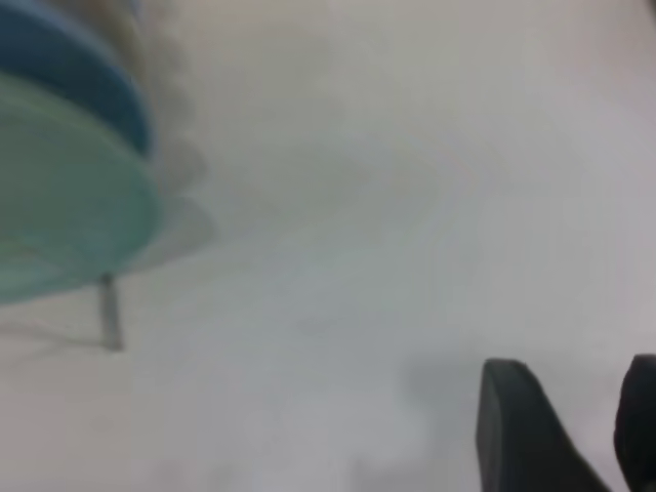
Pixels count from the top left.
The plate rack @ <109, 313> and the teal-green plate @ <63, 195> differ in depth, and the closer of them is the teal-green plate.
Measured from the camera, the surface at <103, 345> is 13.7 in away.
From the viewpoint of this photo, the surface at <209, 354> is 13.6 in away.
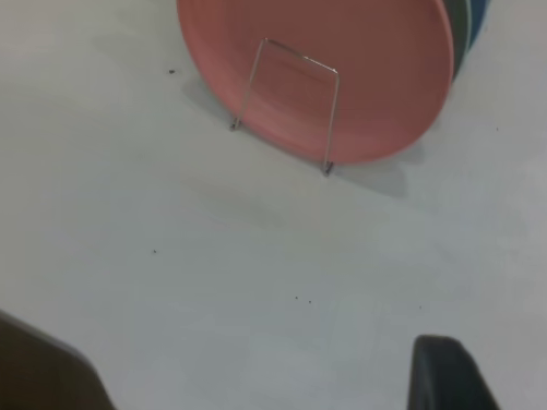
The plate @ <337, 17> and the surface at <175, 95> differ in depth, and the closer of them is the plate @ <337, 17>.
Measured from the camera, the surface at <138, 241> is 18.6 in away.
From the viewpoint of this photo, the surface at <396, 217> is 20.1 in away.
